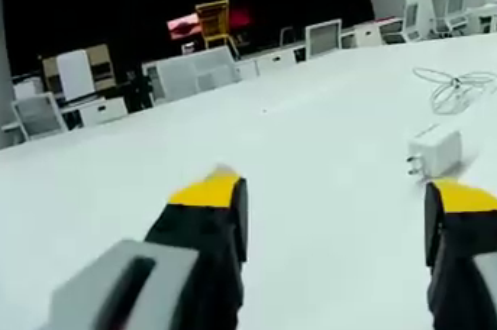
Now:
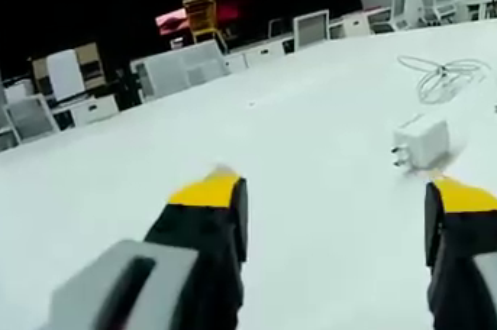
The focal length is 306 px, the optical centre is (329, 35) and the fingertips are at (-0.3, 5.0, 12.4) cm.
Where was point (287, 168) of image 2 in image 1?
[298, 174]
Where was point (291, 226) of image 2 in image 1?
[301, 230]
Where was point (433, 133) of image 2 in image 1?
[447, 143]
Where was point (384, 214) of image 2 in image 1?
[396, 221]
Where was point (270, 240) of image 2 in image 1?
[278, 243]
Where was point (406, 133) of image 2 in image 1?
[421, 143]
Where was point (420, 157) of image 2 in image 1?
[434, 166]
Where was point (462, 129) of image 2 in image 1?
[475, 139]
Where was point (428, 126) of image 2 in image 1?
[442, 136]
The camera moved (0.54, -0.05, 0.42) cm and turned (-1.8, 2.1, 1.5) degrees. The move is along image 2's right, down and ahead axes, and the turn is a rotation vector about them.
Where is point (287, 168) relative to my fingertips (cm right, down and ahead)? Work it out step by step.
Match in image 1: (298, 174)
Lens distortion: too large to triangulate
Depth by eye ≈ 30.8 cm
Right of the camera ≈ -4.6 cm
Down from the camera ≈ 14.5 cm
From the fingertips = (right, down, depth) - fingertips = (-4.6, 14.5, 30.8) - (-0.3, 5.0, 12.4) = (-4.3, 9.5, 18.4) cm
Between the fingers? no
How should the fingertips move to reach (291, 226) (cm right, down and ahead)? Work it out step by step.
Match in image 1: (301, 230)
Lens distortion: too large to triangulate
Depth by eye ≈ 20.3 cm
Right of the camera ≈ -3.0 cm
Down from the camera ≈ 14.9 cm
From the fingertips = (right, down, depth) - fingertips = (-3.0, 14.9, 20.3) - (-0.3, 5.0, 12.4) = (-2.7, 9.9, 7.9) cm
Between the fingers? no
